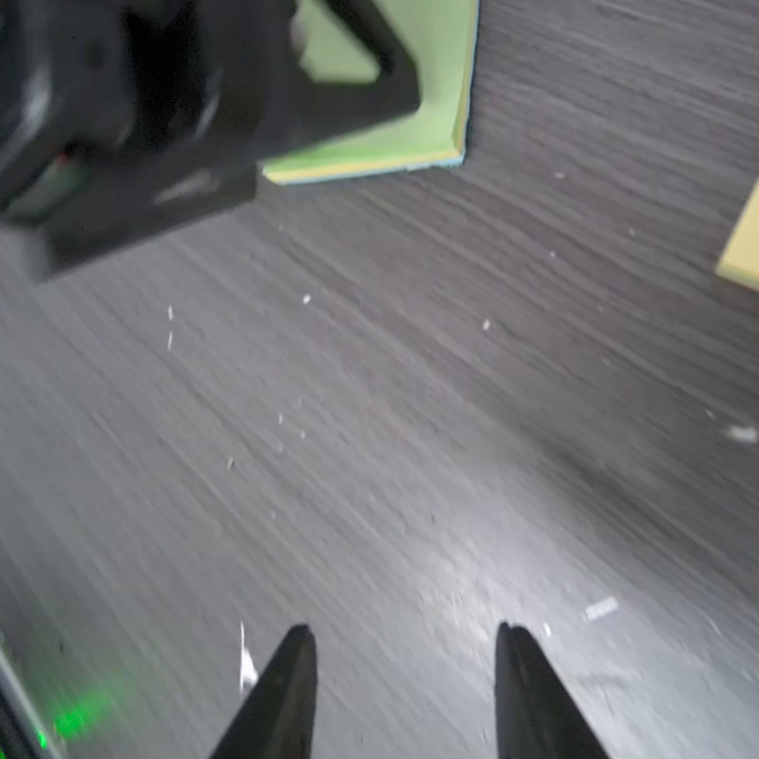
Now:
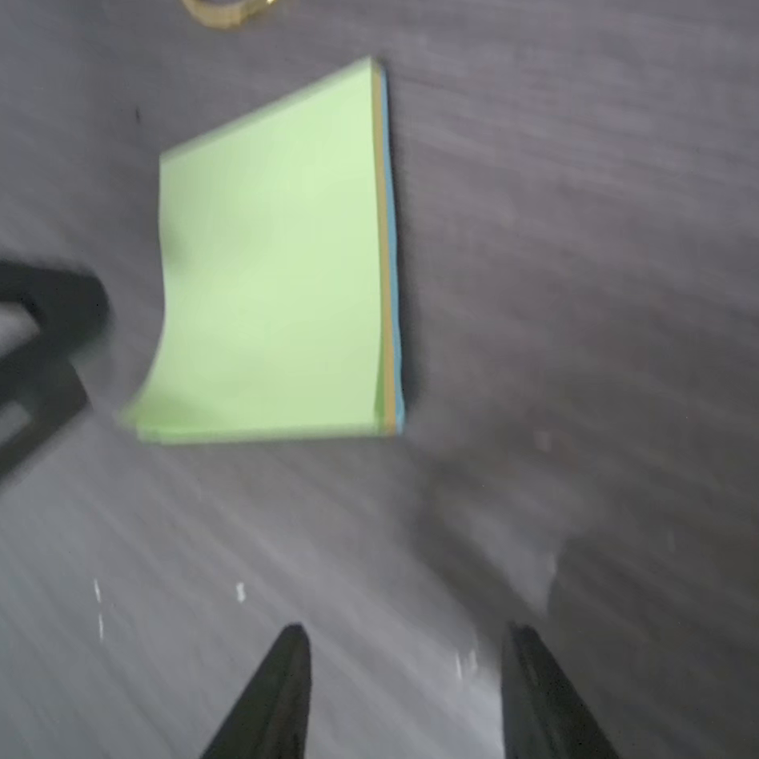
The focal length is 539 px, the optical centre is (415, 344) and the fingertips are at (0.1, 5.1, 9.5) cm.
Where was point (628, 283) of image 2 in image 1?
[630, 74]
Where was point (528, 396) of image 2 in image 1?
[552, 146]
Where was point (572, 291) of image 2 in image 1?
[592, 78]
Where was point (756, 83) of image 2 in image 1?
out of view
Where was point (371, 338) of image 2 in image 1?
[453, 92]
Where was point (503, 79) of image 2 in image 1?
out of view
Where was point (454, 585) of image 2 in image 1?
[482, 276]
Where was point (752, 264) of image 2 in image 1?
[709, 60]
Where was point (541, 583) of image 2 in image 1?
[545, 266]
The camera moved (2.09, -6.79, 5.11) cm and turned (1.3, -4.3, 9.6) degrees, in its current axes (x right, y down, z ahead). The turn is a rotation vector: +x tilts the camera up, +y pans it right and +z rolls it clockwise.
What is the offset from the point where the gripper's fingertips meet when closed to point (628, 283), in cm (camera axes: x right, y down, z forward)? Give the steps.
Same point in image 1: (630, 74)
Lens distortion: small, but non-square pixels can throw off triangulation
Depth ≈ 9.8 cm
Right of the camera = (x - centre x) · depth / focal length = (628 - 415) · 9.8 / 539 = 3.9 cm
Down from the camera = (y - centre y) · depth / focal length = (283 - 344) · 9.8 / 539 = -1.1 cm
Offset = (right, down, depth) - fingertips = (3.9, -1.1, 9.8) - (0.1, 5.1, 9.5) = (3.8, -6.2, 0.3) cm
Would closing now pinch that exact spot? no
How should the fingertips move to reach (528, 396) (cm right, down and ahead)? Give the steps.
Same point in image 1: (552, 146)
Lens distortion: small, but non-square pixels can throw off triangulation
Depth ≈ 10.7 cm
Right of the camera = (x - centre x) · depth / focal length = (528 - 415) · 10.7 / 539 = 2.2 cm
Down from the camera = (y - centre y) · depth / focal length = (396 - 344) · 10.7 / 539 = 1.0 cm
Offset = (right, down, depth) - fingertips = (2.2, 1.0, 10.7) - (0.1, 5.1, 9.5) = (2.1, -4.1, 1.2) cm
Would closing now pinch that exact spot? no
